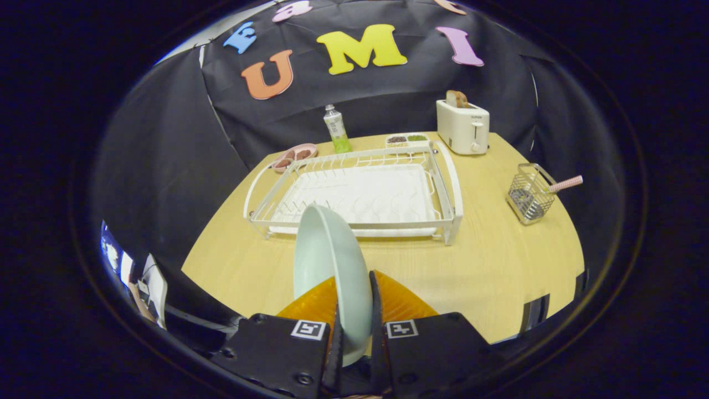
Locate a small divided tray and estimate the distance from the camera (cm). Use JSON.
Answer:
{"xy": [407, 140], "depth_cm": 65.0}

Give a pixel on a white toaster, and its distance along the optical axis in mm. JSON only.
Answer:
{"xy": [462, 127], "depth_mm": 413}

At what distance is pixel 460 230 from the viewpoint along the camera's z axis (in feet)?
1.03

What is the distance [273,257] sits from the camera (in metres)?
0.34

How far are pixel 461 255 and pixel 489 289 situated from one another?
0.321 ft

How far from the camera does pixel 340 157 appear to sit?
19.67 inches

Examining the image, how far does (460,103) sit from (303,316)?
2.166ft

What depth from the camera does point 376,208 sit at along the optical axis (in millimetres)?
395

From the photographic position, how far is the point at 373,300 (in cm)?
9.4

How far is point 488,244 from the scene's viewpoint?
271 mm

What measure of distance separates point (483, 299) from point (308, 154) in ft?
2.58

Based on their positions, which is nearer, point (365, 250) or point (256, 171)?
point (365, 250)

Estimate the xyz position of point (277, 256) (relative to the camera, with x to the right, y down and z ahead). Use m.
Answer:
(-0.179, 0.131, 0.346)

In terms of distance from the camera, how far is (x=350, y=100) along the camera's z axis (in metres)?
0.68

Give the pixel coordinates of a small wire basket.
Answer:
[528,194]

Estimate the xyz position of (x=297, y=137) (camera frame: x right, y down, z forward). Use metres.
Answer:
(-0.329, -0.404, 0.838)

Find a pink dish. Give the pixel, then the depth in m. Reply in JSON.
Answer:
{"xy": [297, 151], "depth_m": 0.761}

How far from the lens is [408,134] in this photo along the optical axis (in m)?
0.70

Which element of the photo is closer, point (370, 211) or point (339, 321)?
point (339, 321)

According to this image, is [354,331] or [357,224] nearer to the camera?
[354,331]

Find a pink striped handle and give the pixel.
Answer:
[565,184]

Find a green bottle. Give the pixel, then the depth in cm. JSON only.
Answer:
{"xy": [335, 129], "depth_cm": 55.7}

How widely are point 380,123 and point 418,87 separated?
0.28 meters
